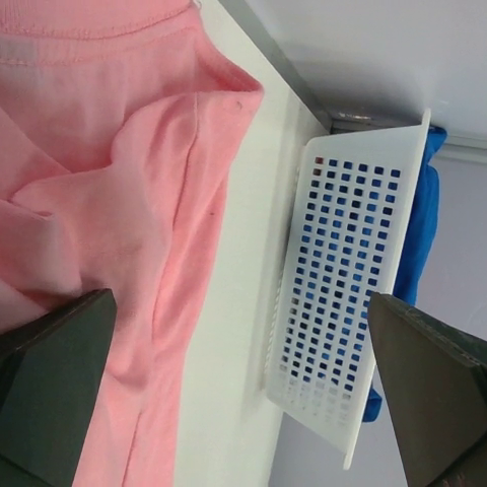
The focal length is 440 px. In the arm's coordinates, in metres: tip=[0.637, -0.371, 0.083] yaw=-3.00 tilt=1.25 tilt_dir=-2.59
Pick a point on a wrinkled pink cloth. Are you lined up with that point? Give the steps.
Wrinkled pink cloth: pixel (20, 152)
Where the gripper would land if lowered vertically: (145, 279)
Gap right in the picture ≈ -0.033 m
Gap up in the picture ≈ 0.055 m
Picture right, in the arm's axes = (cos(yaw), sin(yaw)) = (cos(-3.00), sin(-3.00)) = (-0.990, -0.141)
Picture up, in the arm's axes = (-sin(yaw), cos(yaw)) = (0.141, -0.990)
Move = gap right × picture right + gap up × picture up = -0.033 × (-0.990, -0.141) + 0.055 × (0.141, -0.990) = (0.040, -0.050) m
Goal = tip + move = (0.637, -0.371) + (0.040, -0.050) = (0.677, -0.421) m
Length of the move = √(0.040² + (-0.050)²) = 0.064 m
Lined up (within 0.02 m)? 0.064 ≥ 0.02, so no
